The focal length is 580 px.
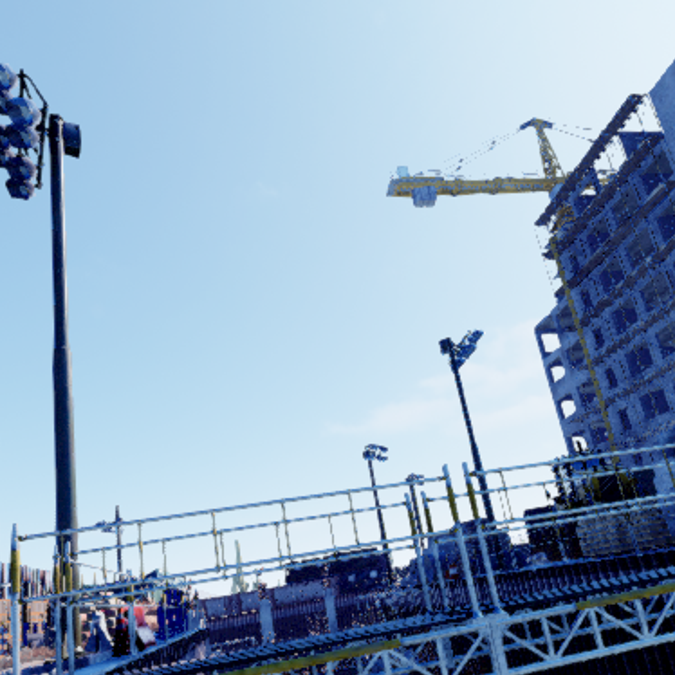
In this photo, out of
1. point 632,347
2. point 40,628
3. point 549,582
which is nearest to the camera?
point 549,582

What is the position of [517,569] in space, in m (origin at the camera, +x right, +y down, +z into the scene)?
(7.23, 9.36, 21.79)

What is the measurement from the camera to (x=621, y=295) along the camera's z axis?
163ft

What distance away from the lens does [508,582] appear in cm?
2178

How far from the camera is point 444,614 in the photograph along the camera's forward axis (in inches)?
217

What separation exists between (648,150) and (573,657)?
4960cm

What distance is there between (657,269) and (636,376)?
29.3 ft

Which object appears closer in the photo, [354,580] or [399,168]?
[354,580]

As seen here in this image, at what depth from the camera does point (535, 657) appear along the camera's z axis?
20.0m

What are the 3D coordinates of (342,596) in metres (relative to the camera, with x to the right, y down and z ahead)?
(0.66, 31.09, 65.10)

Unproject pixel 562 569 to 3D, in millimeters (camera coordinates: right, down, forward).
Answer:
(7551, 7819, 18164)

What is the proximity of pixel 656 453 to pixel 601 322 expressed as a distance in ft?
42.3

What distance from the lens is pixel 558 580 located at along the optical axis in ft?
59.6

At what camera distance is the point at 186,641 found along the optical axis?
13335mm

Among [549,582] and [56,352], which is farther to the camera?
[549,582]

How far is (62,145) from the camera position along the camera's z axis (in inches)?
537

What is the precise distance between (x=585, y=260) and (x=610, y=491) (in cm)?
3886

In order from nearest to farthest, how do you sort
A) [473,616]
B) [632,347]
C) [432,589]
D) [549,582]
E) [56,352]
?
[473,616] → [56,352] → [549,582] → [432,589] → [632,347]

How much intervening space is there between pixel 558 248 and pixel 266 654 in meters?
58.2

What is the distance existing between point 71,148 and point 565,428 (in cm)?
5582

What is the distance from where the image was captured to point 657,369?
43.4 m

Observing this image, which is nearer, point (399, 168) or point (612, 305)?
point (612, 305)

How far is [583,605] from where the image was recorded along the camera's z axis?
4.99 m
